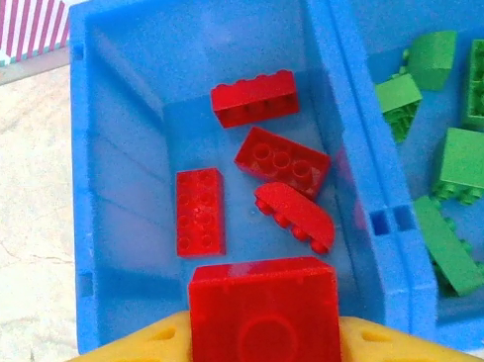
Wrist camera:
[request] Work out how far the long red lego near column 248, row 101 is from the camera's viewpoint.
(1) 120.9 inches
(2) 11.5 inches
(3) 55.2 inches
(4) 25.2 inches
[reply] 2
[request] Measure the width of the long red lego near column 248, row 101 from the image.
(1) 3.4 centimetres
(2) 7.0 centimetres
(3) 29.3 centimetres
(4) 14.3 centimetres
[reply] 1
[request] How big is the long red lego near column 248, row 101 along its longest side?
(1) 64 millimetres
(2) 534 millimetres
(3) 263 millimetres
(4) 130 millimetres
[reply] 1
